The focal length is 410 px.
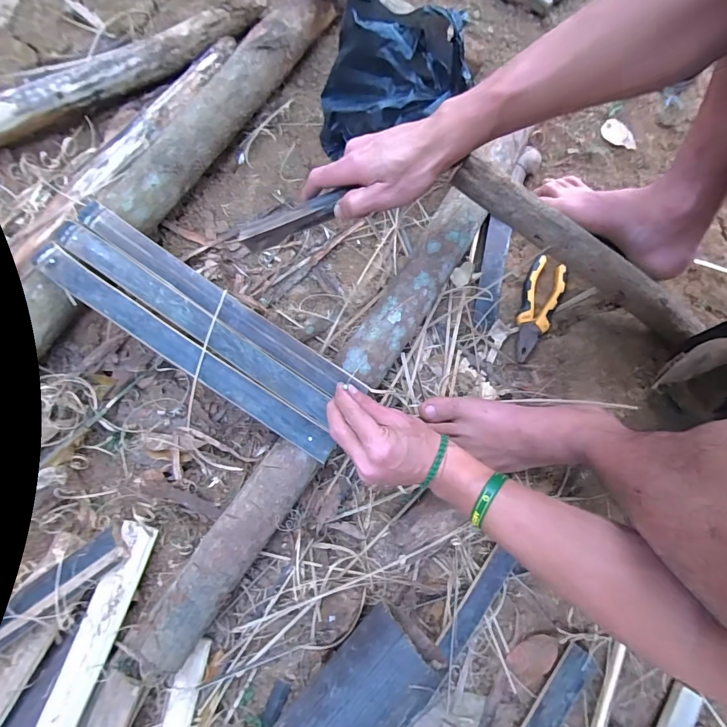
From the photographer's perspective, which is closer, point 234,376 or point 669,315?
point 234,376

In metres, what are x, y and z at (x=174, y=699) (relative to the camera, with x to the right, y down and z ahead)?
(-0.194, 0.344, 0.422)

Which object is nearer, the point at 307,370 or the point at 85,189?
the point at 307,370

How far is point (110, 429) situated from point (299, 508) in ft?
0.817

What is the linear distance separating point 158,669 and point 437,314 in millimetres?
499

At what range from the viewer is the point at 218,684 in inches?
17.37

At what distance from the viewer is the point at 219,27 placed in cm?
61.9

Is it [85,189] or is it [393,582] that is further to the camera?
[85,189]

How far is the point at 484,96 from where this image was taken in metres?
0.340

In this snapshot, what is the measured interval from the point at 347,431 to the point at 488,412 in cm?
17.9

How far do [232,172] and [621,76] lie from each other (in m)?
0.496

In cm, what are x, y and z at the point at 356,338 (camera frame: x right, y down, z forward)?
(-0.8, -2.9, 48.5)

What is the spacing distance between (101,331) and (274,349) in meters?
0.249

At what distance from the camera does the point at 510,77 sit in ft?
1.094

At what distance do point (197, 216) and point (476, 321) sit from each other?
0.420 m

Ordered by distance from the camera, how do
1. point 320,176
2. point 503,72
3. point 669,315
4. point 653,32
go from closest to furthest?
1. point 653,32
2. point 503,72
3. point 320,176
4. point 669,315

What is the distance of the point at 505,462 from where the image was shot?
48.6 centimetres

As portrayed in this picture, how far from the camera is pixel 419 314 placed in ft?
1.610

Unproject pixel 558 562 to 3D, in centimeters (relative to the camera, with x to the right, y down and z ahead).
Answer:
(15.3, 15.7, 32.4)

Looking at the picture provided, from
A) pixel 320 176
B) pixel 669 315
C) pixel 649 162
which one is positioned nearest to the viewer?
pixel 320 176

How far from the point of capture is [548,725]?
0.446 meters

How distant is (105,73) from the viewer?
0.582 metres

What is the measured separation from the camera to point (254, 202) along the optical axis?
59.1 cm
